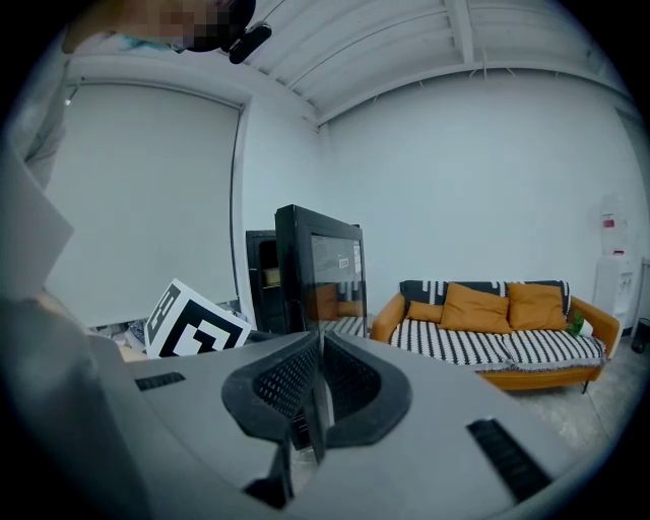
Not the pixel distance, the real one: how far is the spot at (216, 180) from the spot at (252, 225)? 559 mm
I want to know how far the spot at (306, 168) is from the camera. 1592 mm
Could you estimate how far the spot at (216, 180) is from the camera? 1073 mm
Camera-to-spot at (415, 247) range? 1280 mm
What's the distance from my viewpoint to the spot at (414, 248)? 1286 mm
